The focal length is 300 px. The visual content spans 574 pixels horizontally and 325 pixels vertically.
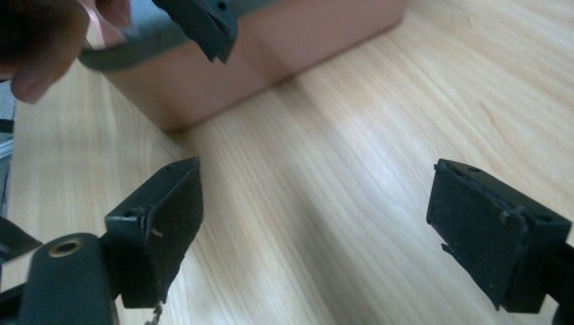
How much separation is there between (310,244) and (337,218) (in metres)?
0.023

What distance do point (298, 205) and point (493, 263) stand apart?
0.129 meters

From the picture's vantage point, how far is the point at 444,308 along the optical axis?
0.150 meters

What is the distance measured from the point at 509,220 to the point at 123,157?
252mm

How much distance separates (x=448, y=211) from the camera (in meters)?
0.086

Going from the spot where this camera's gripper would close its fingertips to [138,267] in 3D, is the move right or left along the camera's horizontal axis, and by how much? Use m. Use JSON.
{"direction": "left", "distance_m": 0.037}

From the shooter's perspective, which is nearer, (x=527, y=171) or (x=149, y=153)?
(x=527, y=171)

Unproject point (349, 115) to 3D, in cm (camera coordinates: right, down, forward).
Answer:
(4.8, -3.5, 22.2)

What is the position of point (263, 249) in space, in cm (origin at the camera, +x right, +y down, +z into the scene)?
(-1.4, 5.4, 18.1)

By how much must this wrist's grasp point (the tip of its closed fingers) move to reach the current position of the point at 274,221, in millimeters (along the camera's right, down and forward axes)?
(-17, 32, 77)

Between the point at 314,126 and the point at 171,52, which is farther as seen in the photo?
the point at 314,126

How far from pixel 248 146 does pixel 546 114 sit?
206mm

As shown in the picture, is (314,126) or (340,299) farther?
(314,126)

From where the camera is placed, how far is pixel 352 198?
188mm

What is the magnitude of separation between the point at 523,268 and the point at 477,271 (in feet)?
0.044

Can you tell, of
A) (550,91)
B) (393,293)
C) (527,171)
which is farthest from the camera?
(550,91)

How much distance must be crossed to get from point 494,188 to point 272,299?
0.131m

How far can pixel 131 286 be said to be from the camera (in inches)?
2.28

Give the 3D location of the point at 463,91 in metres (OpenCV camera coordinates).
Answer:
(0.131, -0.052, 0.217)

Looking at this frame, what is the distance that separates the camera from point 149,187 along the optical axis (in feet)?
0.218

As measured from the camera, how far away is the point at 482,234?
0.073 metres

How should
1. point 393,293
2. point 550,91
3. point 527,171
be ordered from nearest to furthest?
point 393,293, point 527,171, point 550,91

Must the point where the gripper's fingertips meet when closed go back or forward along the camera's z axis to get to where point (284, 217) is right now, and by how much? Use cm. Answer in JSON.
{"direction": "forward", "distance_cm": 7.7}

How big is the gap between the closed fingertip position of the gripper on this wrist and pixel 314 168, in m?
0.092

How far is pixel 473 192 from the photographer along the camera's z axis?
7.6 centimetres

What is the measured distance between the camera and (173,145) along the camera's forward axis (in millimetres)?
237

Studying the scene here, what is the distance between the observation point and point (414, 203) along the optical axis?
0.180 meters
